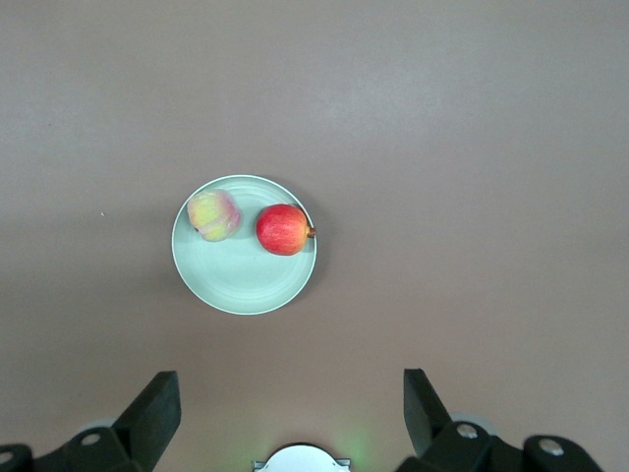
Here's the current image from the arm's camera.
Now find how far the spot at [363, 178] is from the spot at [305, 208]. Measure in inches.
about 4.0 in
What is the true 3D distance from the spot at [585, 374] to the spot at [168, 345] (inches)?
about 29.2 in
How far away from the viewer does the spot at [168, 345] sit (inches)?
about 26.1 in
how far away is the spot at [369, 77] from the spot at [223, 167]
Measure in inches.
about 10.2 in
Please tell me the depth of the spot at [305, 208] as seen from the camera. Measure in inches.
about 23.4 in
